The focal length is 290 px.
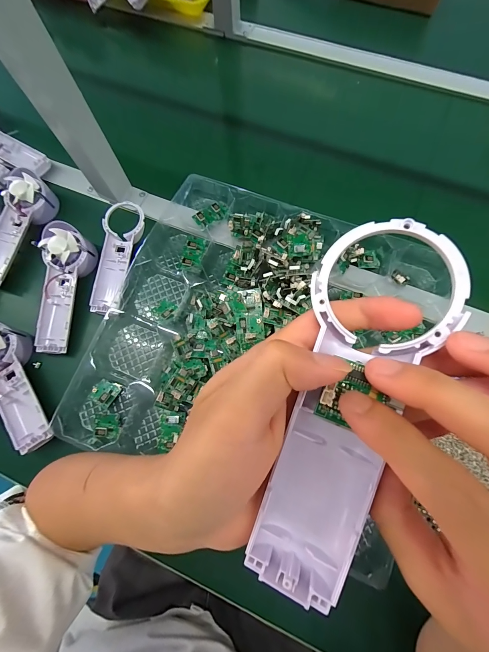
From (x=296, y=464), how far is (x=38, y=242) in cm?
43.0

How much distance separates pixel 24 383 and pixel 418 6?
0.962m

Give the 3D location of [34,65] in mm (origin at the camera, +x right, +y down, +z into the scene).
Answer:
(-207, -256, 282)

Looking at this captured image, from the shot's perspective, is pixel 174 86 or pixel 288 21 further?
pixel 174 86

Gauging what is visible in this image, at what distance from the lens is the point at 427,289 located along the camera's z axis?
40.8cm

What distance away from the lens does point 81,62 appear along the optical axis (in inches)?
28.86

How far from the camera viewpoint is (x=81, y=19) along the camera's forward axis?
0.676 metres

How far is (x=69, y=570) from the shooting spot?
0.748ft

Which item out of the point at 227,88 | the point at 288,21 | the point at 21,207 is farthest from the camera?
the point at 227,88

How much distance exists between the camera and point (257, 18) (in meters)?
0.612

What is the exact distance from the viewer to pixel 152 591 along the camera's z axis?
1.248 ft

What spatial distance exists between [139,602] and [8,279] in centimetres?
47.9

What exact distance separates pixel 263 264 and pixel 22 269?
369 mm

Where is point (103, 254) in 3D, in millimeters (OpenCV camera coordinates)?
(-206, -105, 418)

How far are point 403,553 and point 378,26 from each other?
0.903 m

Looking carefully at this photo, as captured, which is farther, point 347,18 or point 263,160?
point 263,160

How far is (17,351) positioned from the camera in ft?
1.213

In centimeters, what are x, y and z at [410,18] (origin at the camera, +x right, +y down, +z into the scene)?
(33.9, -63.0, 58.5)

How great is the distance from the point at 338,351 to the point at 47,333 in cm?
40.6

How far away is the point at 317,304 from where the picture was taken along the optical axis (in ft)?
0.438

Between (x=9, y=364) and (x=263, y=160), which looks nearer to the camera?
(x=9, y=364)

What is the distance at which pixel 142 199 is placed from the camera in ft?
1.533

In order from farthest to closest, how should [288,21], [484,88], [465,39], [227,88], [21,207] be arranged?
[465,39]
[227,88]
[288,21]
[484,88]
[21,207]
